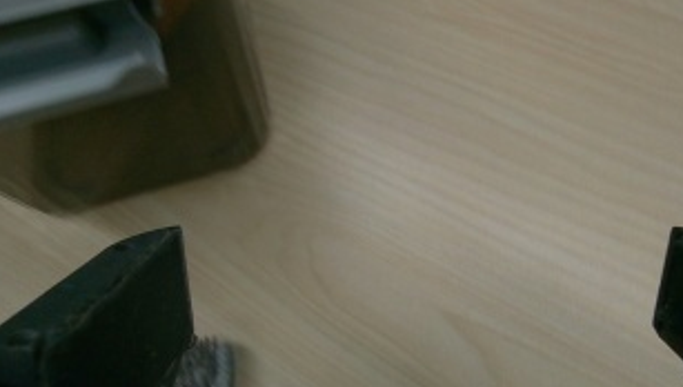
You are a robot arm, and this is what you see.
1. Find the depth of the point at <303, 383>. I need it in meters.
about 0.191 m
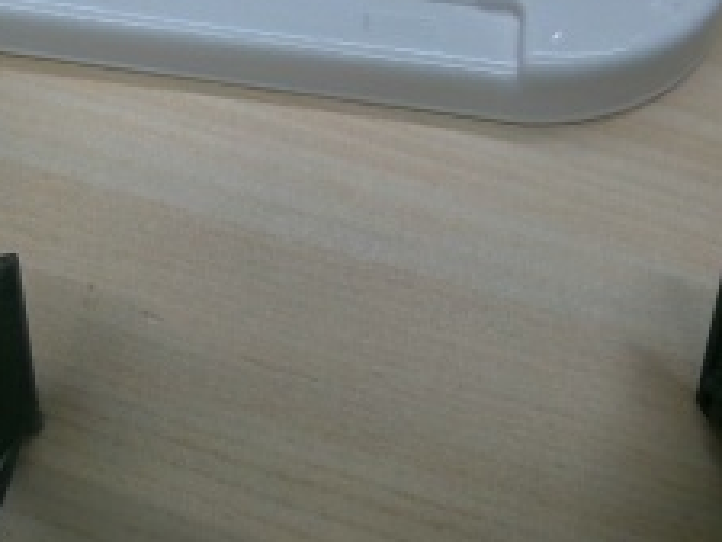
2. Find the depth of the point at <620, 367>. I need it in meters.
about 0.103 m
